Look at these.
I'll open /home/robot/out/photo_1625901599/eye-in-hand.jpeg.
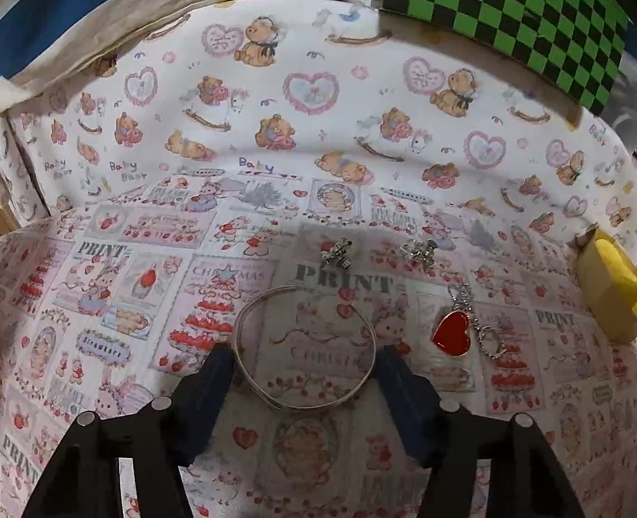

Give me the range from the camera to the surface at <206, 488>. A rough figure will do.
8 cm

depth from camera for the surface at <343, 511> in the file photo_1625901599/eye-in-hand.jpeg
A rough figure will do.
8 cm

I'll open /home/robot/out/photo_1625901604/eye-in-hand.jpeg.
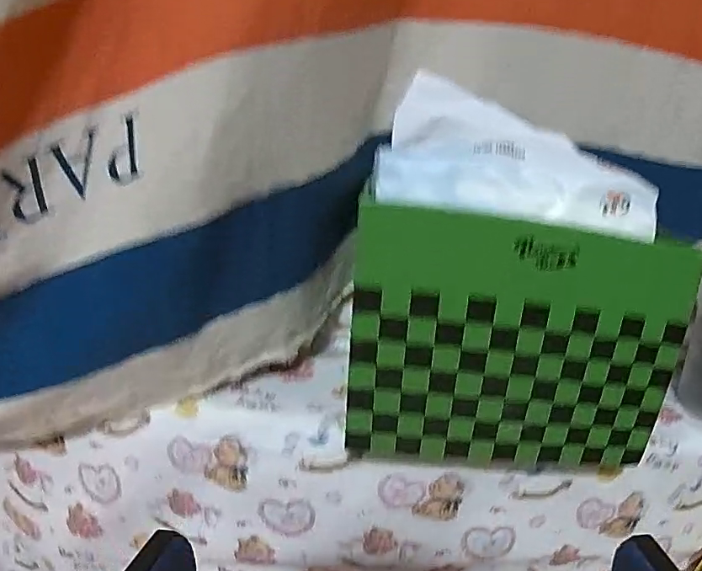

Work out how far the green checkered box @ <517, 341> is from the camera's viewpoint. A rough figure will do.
24 cm

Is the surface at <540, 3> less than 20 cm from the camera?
no

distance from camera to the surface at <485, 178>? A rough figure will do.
25 cm

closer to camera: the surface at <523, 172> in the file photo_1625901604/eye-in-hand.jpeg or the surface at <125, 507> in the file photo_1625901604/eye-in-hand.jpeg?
the surface at <523, 172> in the file photo_1625901604/eye-in-hand.jpeg

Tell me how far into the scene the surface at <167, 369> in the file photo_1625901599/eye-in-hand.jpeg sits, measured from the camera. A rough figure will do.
11 cm

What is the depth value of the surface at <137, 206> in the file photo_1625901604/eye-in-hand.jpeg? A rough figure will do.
24 cm

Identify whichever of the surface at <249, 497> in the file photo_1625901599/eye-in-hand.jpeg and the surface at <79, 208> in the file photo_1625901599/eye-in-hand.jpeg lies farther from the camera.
the surface at <79, 208> in the file photo_1625901599/eye-in-hand.jpeg

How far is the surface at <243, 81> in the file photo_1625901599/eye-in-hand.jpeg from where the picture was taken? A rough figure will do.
16 cm

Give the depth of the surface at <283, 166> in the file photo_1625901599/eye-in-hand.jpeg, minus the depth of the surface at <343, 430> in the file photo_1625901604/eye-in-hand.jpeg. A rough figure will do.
-7 cm

